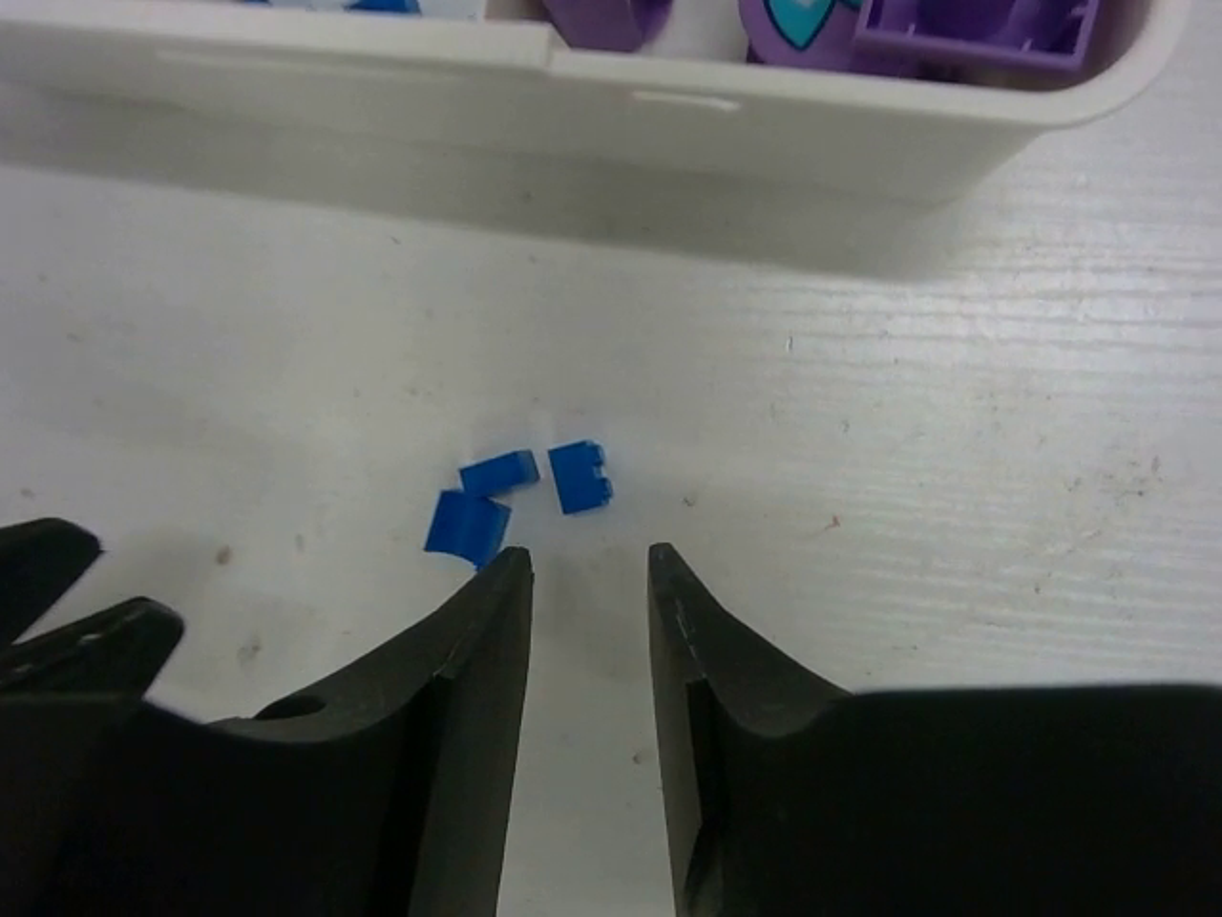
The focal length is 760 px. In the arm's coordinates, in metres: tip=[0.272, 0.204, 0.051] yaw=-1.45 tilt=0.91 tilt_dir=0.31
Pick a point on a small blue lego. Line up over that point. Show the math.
Small blue lego: at (583, 488)
Going straight down, the gripper lands at: (624, 545)
Error right in the picture ≈ -0.007 m
Error up in the picture ≈ 0.014 m
Picture right, in the arm's axes = (cos(yaw), sin(yaw)) = (cos(-1.45), sin(-1.45)) = (0.121, -0.993)
Picture up, in the arm's axes = (-sin(yaw), cos(yaw)) = (0.993, 0.121)
Move = error right × picture right + error up × picture up = -0.007 × (0.121, -0.993) + 0.014 × (0.993, 0.121) = (0.013, 0.009) m
Target = tip + move = (0.272, 0.204) + (0.013, 0.009) = (0.285, 0.213) m
Distance to move = √(0.013² + 0.009²) = 0.016 m
Already lined up (within 0.02 m)? 0.016 < 0.02, so yes
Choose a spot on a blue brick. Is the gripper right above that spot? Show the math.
Blue brick: at (493, 476)
Going straight down, the gripper lands at: (624, 545)
Error right in the picture ≈ -0.030 m
Error up in the picture ≈ 0.017 m
Picture right, in the arm's axes = (cos(yaw), sin(yaw)) = (cos(-1.45), sin(-1.45)) = (0.121, -0.993)
Picture up, in the arm's axes = (-sin(yaw), cos(yaw)) = (0.993, 0.121)
Move = error right × picture right + error up × picture up = -0.030 × (0.121, -0.993) + 0.017 × (0.993, 0.121) = (0.013, 0.032) m
Target = tip + move = (0.272, 0.204) + (0.013, 0.032) = (0.285, 0.236) m
Distance to move = √(0.013² + 0.032²) = 0.035 m
Lined up (within 0.02 m)? 0.035 ≥ 0.02, so no
